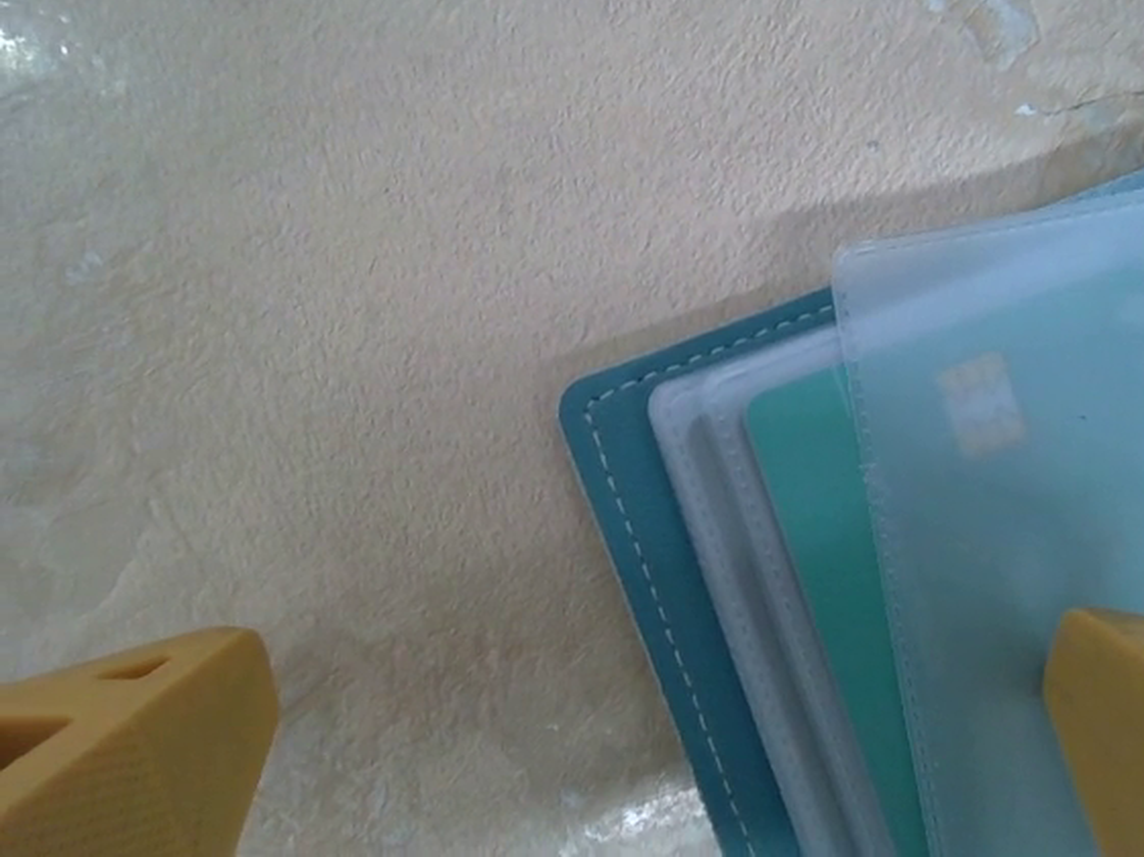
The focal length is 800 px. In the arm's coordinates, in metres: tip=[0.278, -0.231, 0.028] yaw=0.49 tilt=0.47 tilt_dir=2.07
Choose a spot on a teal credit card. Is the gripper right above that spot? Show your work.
Teal credit card: at (800, 423)
Spot straight below the gripper: (651, 631)
Gap right in the picture: about 0.018 m
Gap up in the picture: about 0.027 m
Picture right, in the arm's axes = (cos(yaw), sin(yaw)) = (cos(0.49), sin(0.49)) = (0.882, 0.471)
Picture up, in the arm's axes = (-sin(yaw), cos(yaw)) = (-0.471, 0.882)
Move = gap right * picture right + gap up * picture up = 0.018 * (0.882, 0.471) + 0.027 * (-0.471, 0.882) = (0.003, 0.032) m
Goal = tip + move = (0.278, -0.231) + (0.003, 0.032) = (0.281, -0.199) m
Distance to move = sqrt(0.003^2 + 0.032^2) = 0.032 m
Lined up (within 0.02 m)? 0.032 >= 0.02, so no
